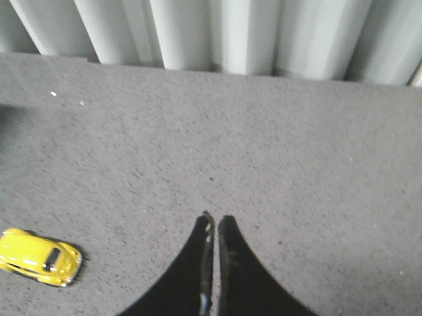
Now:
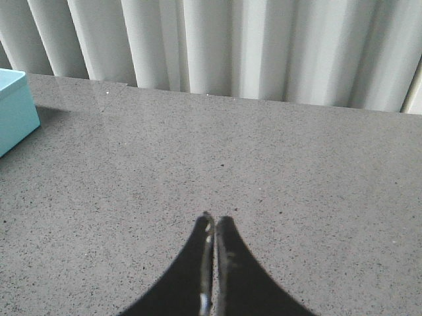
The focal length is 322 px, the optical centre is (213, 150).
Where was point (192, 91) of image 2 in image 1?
[166, 66]
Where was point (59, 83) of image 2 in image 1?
[3, 64]
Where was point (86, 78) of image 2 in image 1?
[36, 52]
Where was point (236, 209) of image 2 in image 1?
hidden
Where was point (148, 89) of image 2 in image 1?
[113, 65]
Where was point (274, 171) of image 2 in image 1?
[269, 182]
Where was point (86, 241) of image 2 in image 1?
[69, 298]
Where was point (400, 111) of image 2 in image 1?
[408, 84]
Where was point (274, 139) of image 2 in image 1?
[267, 135]
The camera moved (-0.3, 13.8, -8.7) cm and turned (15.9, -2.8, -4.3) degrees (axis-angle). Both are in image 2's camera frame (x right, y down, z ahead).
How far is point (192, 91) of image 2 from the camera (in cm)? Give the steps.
In image 1: (166, 66)
Lens distortion: small
Corrected for the turn = (166, 66) rotated by (-15.9, 2.8, 4.3) degrees = (186, 155)
Disparity in y = 155 − 91 = 64 px
Pixels from centre = 155 − 150 = 5 px
Depth = (focal length × move down − pixels from centre × move ahead) ÷ disparity = (322 × 13.8 − 5 × (-8.7)) ÷ 64 = (4443.6 − (-43.5)) ÷ 64 = 4487.1 ÷ 64 = 70.1 cm
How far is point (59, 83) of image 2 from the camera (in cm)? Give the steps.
In image 1: (3, 64)
Lens distortion: small
Corrected for the turn = (3, 64) rotated by (-15.9, 2.8, 4.3) degrees = (36, 143)
Disparity in y = 143 − 83 = 60 px
Pixels from centre = 143 − 150 = -7 px
Depth = (focal length × move down − pixels from centre × move ahead) ÷ disparity = (322 × 13.8 − (-7) × (-8.7)) ÷ 60 = (4443.6 − 60.9) ÷ 60 = 4382.7 ÷ 60 = 73.0 cm
